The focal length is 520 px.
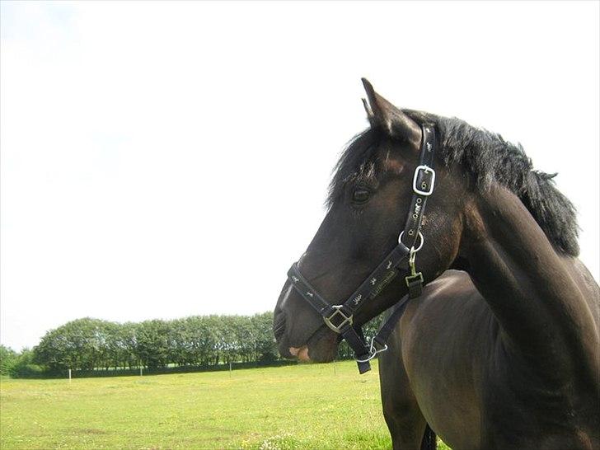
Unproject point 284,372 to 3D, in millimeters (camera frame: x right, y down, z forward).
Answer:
(-1923, 18554, 65938)

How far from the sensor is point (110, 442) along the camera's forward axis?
1733cm

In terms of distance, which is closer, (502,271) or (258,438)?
(502,271)

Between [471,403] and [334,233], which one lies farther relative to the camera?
[471,403]

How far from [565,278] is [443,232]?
0.74m

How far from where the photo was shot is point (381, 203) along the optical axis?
2662mm

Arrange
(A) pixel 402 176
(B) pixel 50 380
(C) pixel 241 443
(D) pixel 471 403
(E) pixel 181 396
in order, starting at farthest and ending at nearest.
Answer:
(B) pixel 50 380 → (E) pixel 181 396 → (C) pixel 241 443 → (D) pixel 471 403 → (A) pixel 402 176

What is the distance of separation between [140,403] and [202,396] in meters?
5.16

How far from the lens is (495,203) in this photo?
276 cm

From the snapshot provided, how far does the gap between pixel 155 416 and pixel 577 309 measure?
976 inches

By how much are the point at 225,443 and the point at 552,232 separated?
1420 cm

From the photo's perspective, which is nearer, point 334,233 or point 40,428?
point 334,233

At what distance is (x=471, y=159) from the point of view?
2764mm

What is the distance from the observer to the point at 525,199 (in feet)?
9.78

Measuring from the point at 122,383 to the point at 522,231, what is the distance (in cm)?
6002

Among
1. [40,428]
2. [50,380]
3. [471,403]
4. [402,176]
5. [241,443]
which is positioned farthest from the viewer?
[50,380]

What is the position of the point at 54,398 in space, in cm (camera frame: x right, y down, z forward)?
(-1807, 1279, 3853)

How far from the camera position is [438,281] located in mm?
5797

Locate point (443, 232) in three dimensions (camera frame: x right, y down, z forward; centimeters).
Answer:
(73, 4, 265)

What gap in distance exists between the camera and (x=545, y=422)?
2.78 meters

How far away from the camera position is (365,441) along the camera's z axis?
408 inches

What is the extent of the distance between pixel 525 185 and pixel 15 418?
29.2 m

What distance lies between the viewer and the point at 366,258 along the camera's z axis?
2.63m
